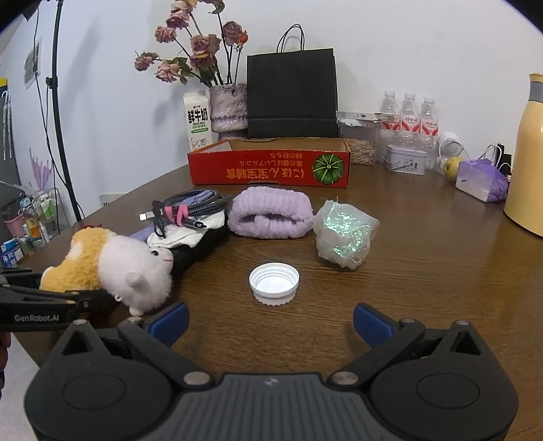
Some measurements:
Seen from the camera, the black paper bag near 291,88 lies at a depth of 58 centimeters.
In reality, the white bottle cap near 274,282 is 4 centimeters wide.
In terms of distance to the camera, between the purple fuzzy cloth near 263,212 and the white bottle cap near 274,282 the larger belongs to the purple fuzzy cloth.
